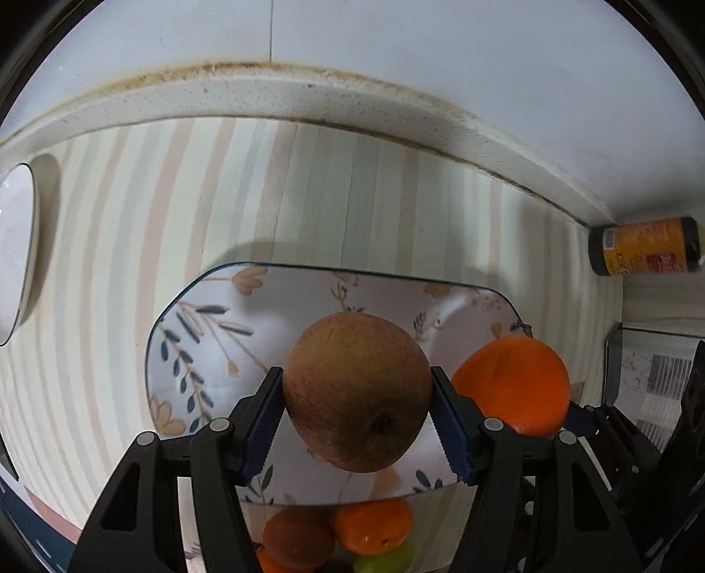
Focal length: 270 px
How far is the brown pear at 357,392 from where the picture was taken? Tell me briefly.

The depth of the brown pear at 357,392 is 80 mm.

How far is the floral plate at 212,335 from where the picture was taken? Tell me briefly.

The depth of the floral plate at 212,335 is 144 mm.

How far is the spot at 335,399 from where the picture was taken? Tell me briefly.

The depth of the spot at 335,399 is 81 mm.

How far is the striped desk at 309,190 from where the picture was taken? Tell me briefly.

The depth of the striped desk at 309,190 is 167 mm.

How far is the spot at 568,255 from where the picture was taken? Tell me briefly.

The depth of the spot at 568,255 is 235 mm.

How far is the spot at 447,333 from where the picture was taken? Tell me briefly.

The depth of the spot at 447,333 is 184 mm.

